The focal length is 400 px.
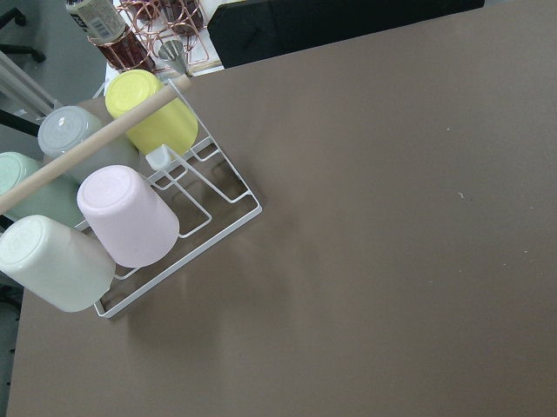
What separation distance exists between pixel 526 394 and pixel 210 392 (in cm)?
30.0

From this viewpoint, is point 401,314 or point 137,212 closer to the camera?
point 137,212

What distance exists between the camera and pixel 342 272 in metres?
0.439

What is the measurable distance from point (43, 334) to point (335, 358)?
0.349 meters

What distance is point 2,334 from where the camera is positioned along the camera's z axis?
1320mm

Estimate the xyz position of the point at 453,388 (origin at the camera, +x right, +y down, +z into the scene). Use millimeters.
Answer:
(162, 165, 373)

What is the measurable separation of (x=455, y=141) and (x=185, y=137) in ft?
1.008

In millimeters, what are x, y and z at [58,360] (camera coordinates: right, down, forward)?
(-256, 174, 468)

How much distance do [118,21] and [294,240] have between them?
0.463 meters

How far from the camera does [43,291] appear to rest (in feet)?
1.187

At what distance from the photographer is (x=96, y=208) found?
339 mm

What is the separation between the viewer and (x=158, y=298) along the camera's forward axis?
0.473 metres

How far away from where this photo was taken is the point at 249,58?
652 mm

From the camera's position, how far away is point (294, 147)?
51.3 cm

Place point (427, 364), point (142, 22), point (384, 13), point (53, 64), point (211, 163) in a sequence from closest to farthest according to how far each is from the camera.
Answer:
1. point (427, 364)
2. point (211, 163)
3. point (384, 13)
4. point (142, 22)
5. point (53, 64)

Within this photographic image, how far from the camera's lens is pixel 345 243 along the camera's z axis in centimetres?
45.0

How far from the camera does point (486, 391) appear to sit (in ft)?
1.204

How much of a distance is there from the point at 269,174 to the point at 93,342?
0.939ft

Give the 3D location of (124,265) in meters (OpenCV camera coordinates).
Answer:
(-0.150, 0.053, 0.395)

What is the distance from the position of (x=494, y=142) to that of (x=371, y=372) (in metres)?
0.290

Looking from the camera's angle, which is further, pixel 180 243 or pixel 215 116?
pixel 215 116

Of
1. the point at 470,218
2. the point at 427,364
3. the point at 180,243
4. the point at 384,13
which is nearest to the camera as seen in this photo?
the point at 427,364
